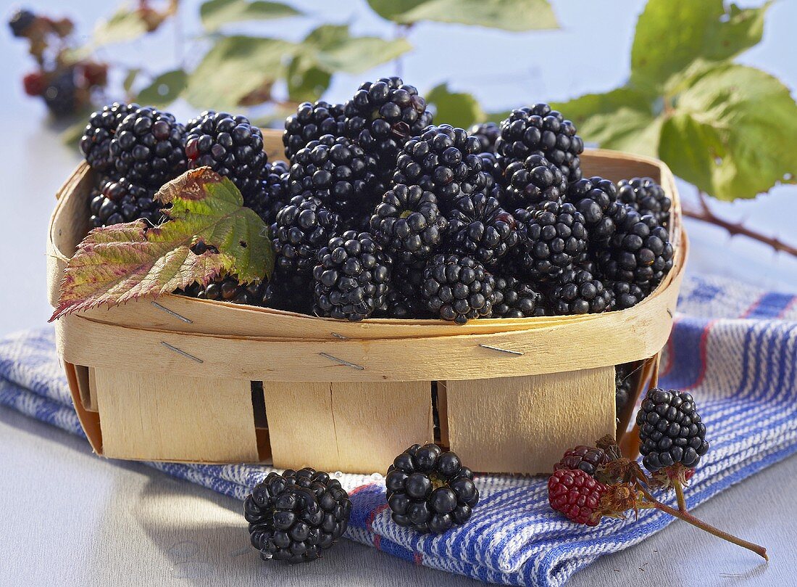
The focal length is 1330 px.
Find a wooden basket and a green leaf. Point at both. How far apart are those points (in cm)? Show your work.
Wooden basket: pixel (349, 371), depth ≈ 34.8 cm
Green leaf: pixel (169, 247), depth ≈ 36.1 cm
Offset in the image plane ≈ 5.9 cm
Depth offset = 36.1 - 34.8 = 1.3 cm
Total distance = √(offset in the image plane² + depth offset²) = √(5.9² + 1.3²) = 6.0 cm
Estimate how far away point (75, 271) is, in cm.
34.9
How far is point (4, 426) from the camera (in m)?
0.411
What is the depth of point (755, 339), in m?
0.424
